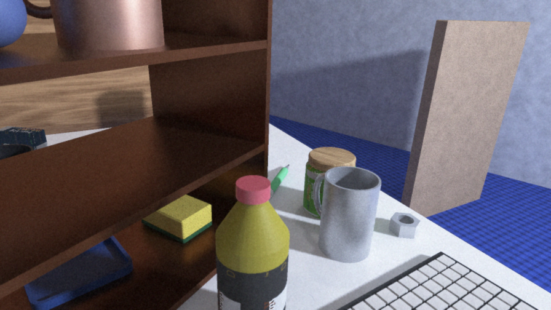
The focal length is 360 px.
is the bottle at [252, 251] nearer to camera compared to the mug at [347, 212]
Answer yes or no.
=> yes
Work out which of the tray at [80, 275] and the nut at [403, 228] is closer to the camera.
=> the tray
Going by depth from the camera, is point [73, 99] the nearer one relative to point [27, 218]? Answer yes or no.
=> no
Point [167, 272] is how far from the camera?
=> 43.4 centimeters
